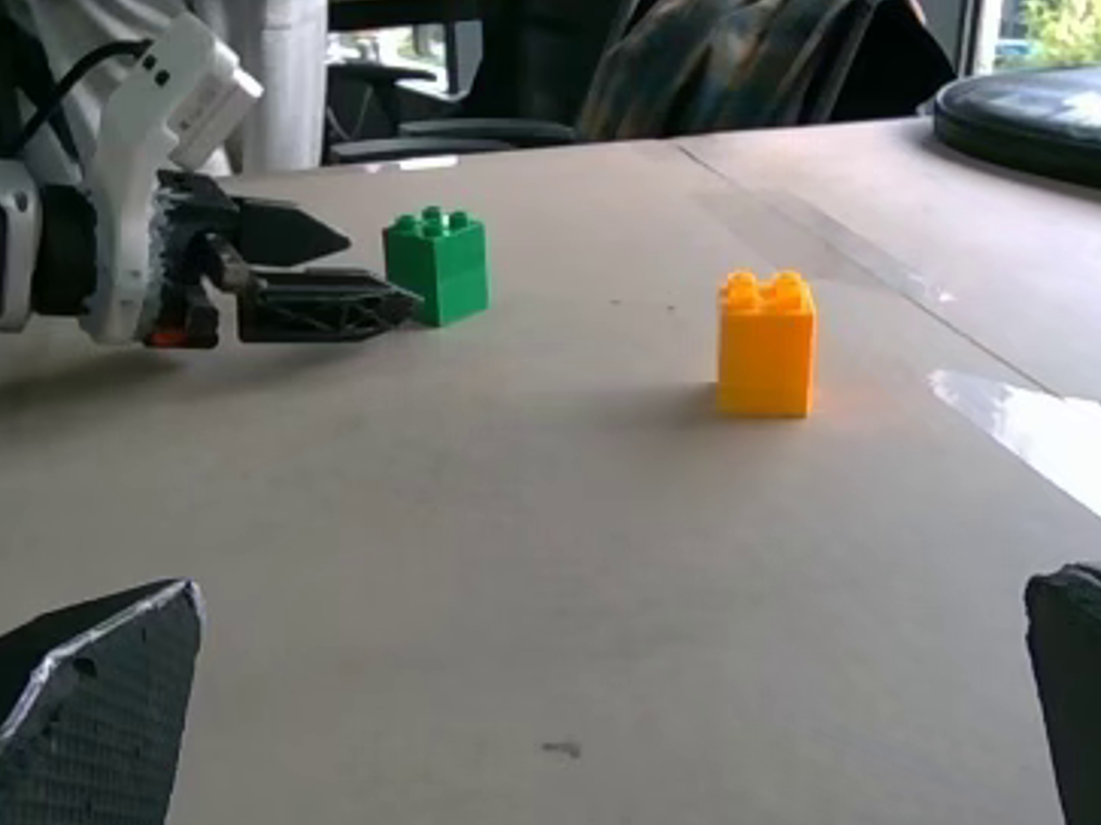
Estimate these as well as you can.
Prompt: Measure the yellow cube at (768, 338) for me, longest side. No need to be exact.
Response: about 47 mm

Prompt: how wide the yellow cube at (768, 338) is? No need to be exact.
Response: about 30 mm

